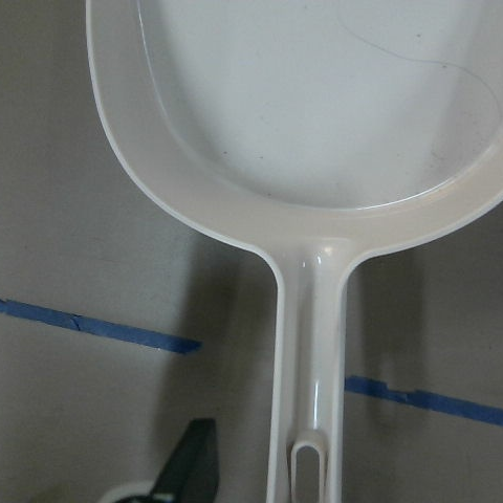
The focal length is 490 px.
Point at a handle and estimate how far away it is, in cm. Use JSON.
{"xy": [311, 272], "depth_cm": 21.6}
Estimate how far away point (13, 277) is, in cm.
30.0
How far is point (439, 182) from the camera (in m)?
0.253
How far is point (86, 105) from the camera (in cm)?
27.7
